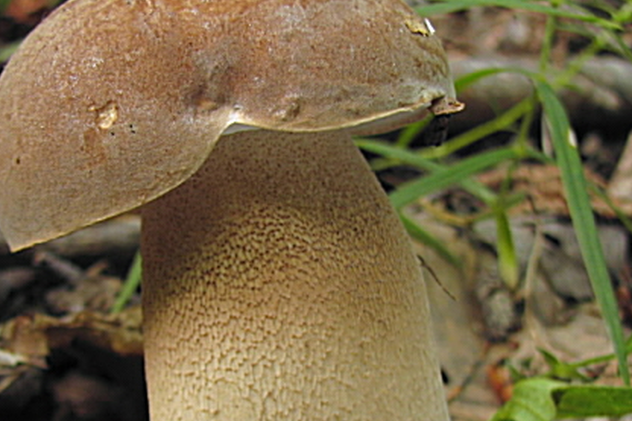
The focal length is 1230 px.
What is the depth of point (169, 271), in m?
0.227
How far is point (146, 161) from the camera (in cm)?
19.8
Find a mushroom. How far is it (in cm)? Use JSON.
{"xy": [260, 297], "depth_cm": 22.0}
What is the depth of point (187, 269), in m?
0.224
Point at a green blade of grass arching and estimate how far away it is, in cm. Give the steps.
Position in the image: (584, 218)
Endpoints: (544, 81), (626, 382)
Size in the image = √((626 − 544)² + (382 − 81)²) = 312 px
True size ≈ 6.4 cm
Depth = focal length × true size / size in the image = 1230 × 6.4 / 312 = 25.2 cm
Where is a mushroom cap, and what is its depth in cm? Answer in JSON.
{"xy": [195, 79], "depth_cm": 19.7}
